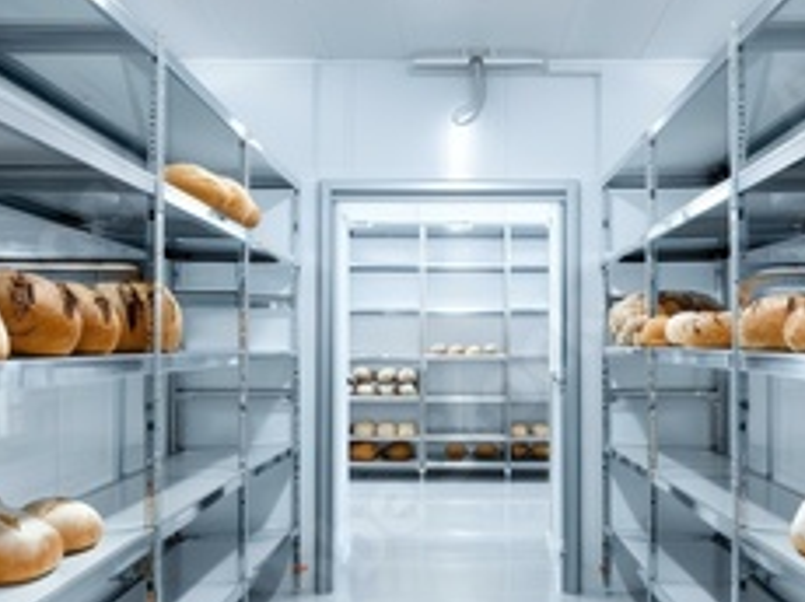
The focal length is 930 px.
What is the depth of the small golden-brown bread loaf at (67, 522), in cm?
217.6
